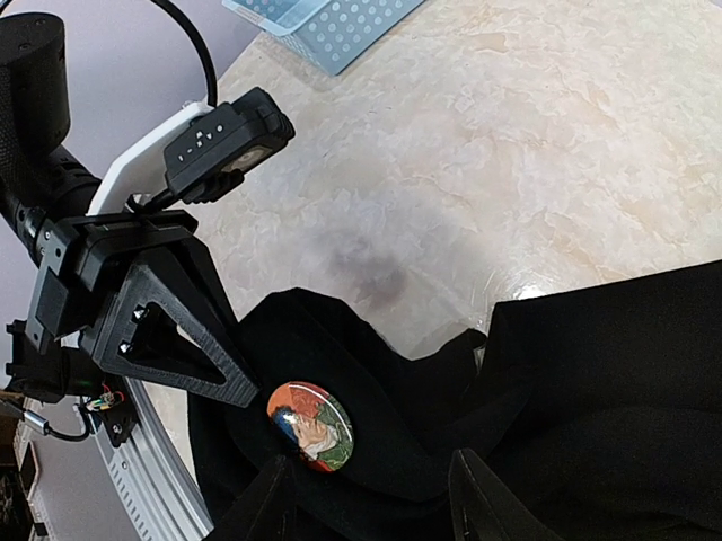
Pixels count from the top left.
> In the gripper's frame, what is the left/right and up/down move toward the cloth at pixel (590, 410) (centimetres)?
right: 13cm; down: 7cm
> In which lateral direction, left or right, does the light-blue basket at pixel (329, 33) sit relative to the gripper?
left
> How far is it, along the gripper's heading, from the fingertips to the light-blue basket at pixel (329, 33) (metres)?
0.32m
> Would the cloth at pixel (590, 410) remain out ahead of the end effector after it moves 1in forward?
yes
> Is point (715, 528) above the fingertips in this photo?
no
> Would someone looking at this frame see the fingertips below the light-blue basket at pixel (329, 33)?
yes
